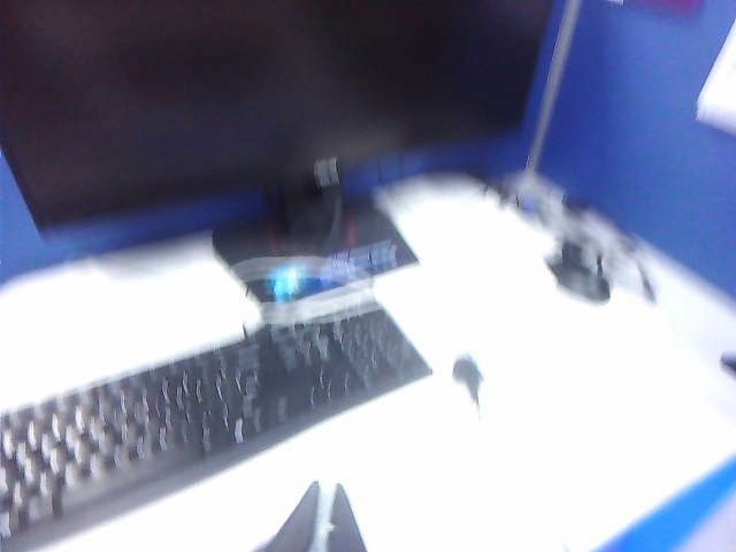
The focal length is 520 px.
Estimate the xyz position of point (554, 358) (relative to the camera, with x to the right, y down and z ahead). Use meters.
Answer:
(0.206, 0.094, 0.608)

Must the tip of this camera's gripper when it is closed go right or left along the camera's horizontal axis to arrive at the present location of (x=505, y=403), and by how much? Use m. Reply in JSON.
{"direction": "right", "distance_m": 0.145}

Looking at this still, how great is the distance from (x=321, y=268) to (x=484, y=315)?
0.227 metres

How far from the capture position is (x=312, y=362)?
0.562 metres

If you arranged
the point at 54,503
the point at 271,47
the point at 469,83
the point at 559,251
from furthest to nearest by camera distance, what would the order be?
the point at 559,251 → the point at 469,83 → the point at 271,47 → the point at 54,503

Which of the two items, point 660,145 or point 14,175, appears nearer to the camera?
point 14,175

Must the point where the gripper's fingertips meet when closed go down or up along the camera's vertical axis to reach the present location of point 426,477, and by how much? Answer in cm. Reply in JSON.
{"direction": "down", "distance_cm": 14.9}

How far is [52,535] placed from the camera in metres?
0.417

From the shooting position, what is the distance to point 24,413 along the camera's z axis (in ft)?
1.612

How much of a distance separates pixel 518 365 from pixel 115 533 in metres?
0.427

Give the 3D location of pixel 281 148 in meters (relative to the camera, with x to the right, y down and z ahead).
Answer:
(-0.109, -0.145, 0.591)

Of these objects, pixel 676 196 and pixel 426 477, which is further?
pixel 676 196

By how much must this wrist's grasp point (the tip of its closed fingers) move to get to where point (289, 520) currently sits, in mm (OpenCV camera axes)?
(-5, 1, -11)

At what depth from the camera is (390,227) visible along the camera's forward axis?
800 mm

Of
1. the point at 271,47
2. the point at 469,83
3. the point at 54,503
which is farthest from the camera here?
the point at 469,83

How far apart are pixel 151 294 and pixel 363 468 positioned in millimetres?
363

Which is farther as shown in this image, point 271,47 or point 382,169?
point 382,169

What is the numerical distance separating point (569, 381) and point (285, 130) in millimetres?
420

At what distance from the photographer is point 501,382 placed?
0.577 m

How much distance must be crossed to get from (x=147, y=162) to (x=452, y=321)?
15.27 inches

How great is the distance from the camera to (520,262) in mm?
752

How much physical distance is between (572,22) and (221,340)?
727mm

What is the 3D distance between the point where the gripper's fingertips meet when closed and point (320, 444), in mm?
436

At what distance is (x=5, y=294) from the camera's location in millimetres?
658

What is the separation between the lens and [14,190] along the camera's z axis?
61.0cm

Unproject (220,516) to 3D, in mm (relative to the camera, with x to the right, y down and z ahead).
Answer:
(-136, 207, 452)

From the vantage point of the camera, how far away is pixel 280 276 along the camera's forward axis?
2.280 ft
